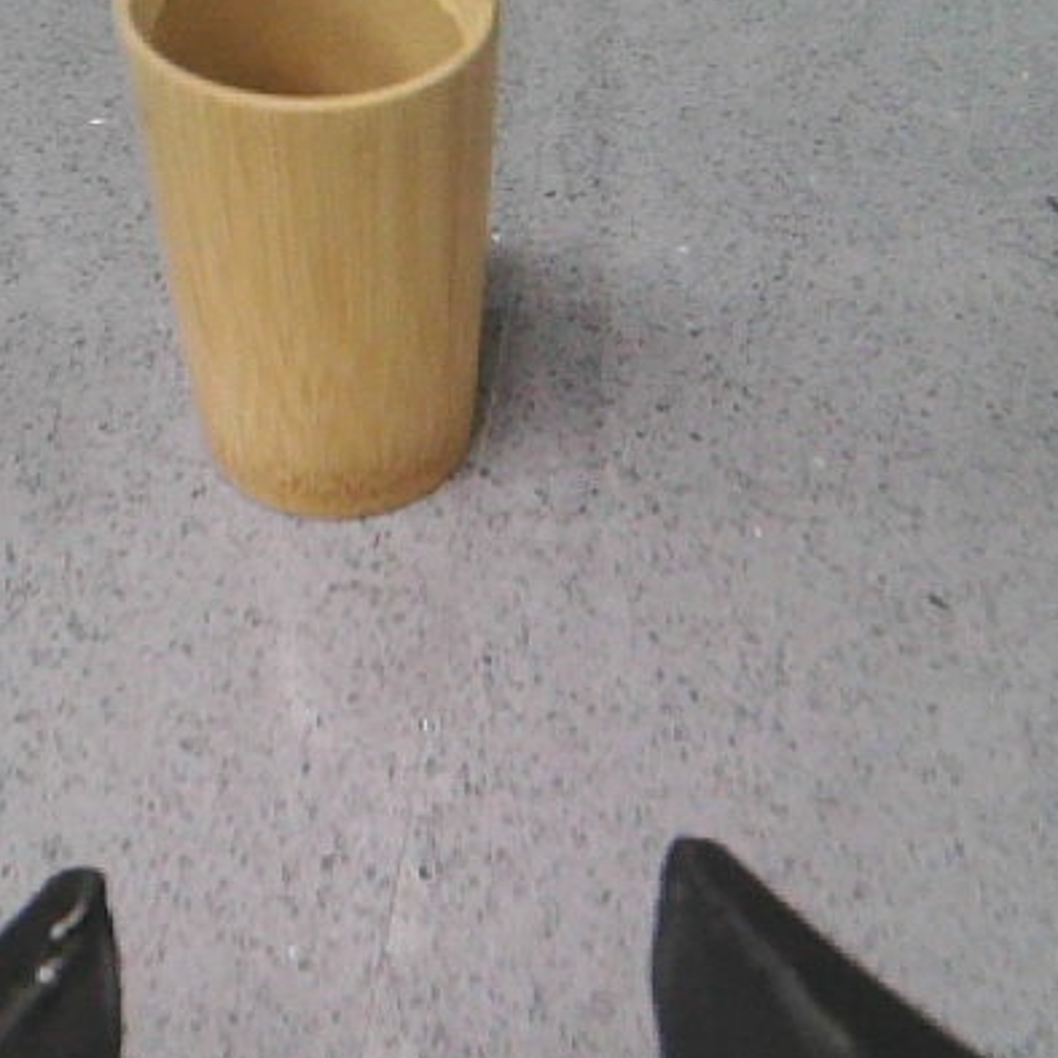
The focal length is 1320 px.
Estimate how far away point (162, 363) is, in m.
0.39
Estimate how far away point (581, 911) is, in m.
0.29
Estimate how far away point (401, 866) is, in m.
0.30
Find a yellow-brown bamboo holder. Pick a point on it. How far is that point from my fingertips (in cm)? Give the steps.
Where the fingertips would meet: at (409, 954), depth: about 11.7 cm
Yellow-brown bamboo holder: at (315, 111), depth: about 25.3 cm
Ahead = object depth - fingertip depth = 25.3 - 11.7 = 13.6 cm
Right of the fingertips: about -1.4 cm
Down from the fingertips: about -12.4 cm
Distance = sqrt(ahead^2 + right^2 + down^2) = sqrt(13.6^2 + (-1.4)^2 + (-12.4)^2) = 18.5 cm
